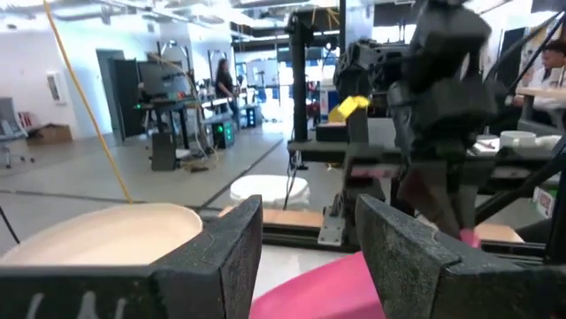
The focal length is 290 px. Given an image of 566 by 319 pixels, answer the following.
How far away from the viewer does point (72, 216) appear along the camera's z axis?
263.0cm

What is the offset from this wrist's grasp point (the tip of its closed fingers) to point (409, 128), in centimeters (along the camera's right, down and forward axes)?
(11.4, -5.3, 17.5)

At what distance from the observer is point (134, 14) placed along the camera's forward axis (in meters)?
4.942

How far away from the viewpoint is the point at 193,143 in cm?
407.6

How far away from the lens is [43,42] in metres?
4.797

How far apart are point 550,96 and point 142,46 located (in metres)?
5.703

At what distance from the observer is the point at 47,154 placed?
4725 mm

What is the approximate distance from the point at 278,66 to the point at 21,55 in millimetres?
4314

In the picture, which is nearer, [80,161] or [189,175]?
[189,175]

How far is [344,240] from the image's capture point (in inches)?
24.31

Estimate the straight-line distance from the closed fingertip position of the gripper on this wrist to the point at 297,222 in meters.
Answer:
0.619

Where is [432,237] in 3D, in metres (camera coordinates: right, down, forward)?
(0.036, 0.019, 0.070)

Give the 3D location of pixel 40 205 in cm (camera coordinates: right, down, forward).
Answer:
(-250.9, 43.8, 289.6)

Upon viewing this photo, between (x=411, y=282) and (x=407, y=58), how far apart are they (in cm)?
27.2

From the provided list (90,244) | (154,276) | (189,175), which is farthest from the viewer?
(189,175)

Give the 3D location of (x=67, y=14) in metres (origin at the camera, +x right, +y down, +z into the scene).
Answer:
(-3.644, -2.467, 4.737)

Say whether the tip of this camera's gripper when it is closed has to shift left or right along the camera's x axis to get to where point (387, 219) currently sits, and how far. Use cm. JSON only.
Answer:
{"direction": "right", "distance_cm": 1.9}

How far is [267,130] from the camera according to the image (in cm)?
535.6

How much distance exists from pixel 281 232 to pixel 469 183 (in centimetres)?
47.8

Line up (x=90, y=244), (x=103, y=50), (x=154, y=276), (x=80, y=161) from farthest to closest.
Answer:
(x=103, y=50) > (x=80, y=161) > (x=90, y=244) > (x=154, y=276)

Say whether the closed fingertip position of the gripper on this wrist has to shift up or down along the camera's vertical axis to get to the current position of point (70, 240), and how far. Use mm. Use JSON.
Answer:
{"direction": "down", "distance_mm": 74}

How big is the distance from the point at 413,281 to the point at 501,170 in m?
0.288

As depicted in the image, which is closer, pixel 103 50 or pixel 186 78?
pixel 186 78

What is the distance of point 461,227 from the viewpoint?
0.239 m

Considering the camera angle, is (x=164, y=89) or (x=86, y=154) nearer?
(x=164, y=89)

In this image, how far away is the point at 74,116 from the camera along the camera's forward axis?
510.1cm

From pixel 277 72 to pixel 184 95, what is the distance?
1.847m
